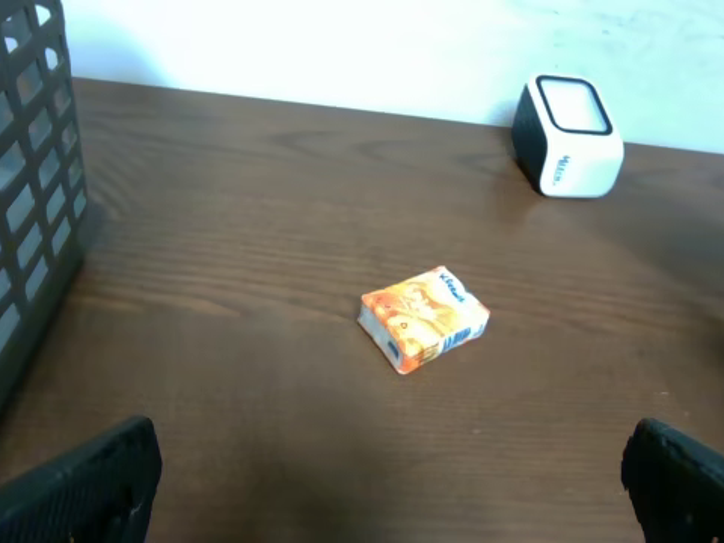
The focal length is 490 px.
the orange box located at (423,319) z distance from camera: 31.3 centimeters
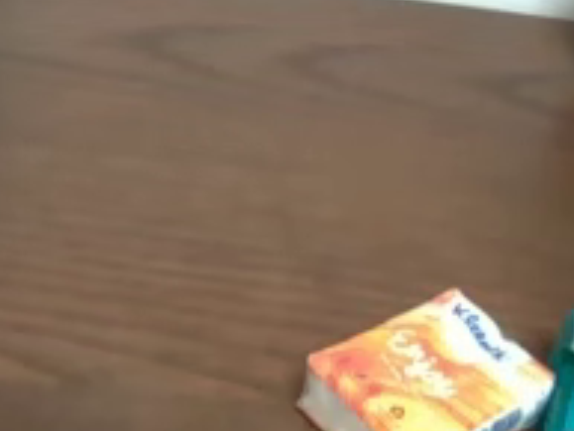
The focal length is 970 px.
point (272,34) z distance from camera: 55.6 centimeters
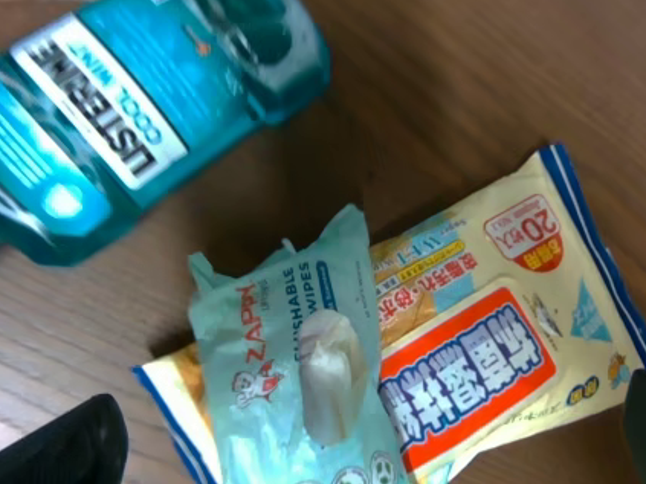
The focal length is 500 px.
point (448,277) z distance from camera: 21.0 centimeters
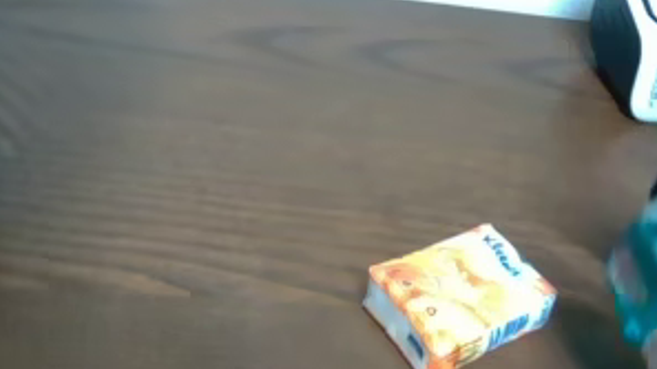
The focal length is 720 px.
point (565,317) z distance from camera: 33.8 centimeters
